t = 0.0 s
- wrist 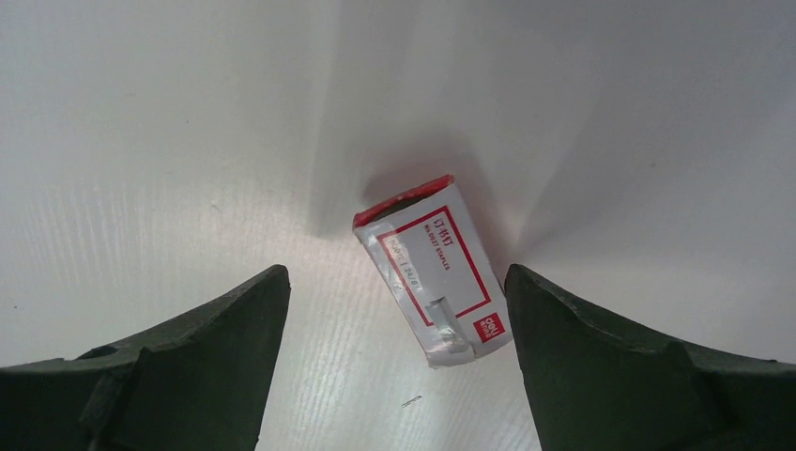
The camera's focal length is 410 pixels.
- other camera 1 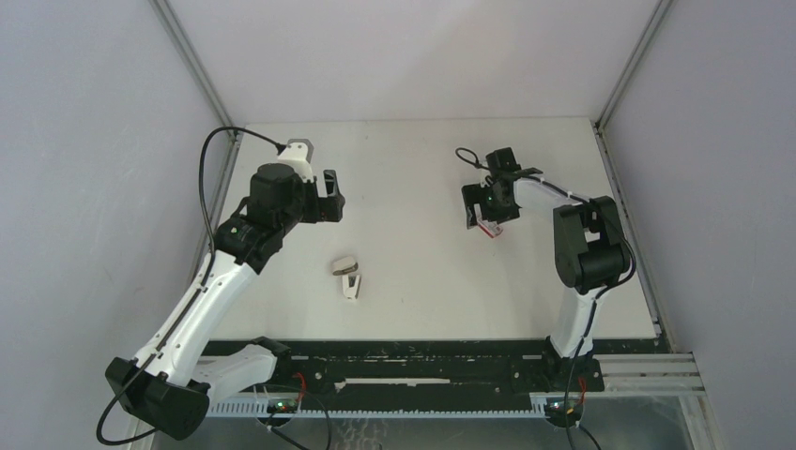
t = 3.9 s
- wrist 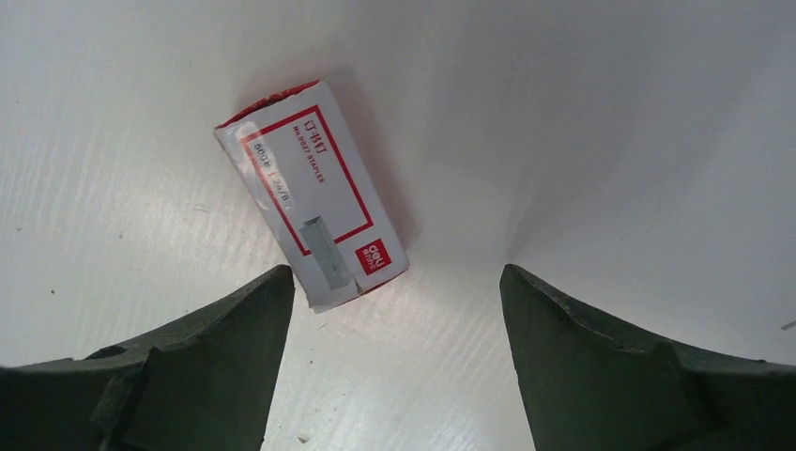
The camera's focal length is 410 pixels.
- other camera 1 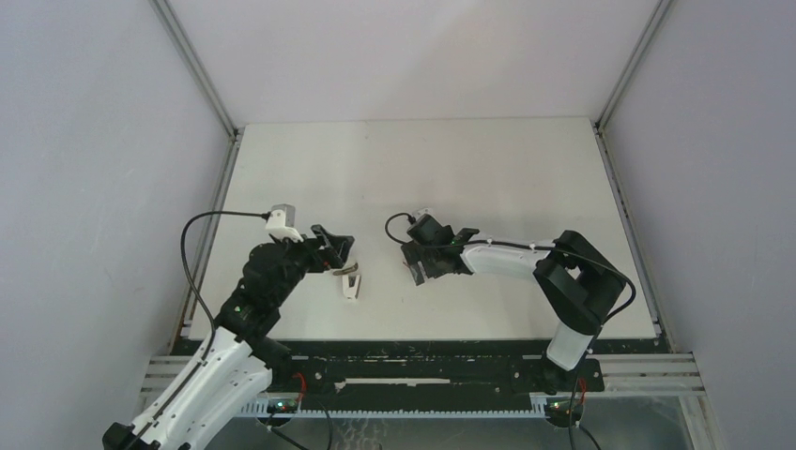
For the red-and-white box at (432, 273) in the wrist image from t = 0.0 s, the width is 0.035 m.
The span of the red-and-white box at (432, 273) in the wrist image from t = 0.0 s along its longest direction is 0.067 m.
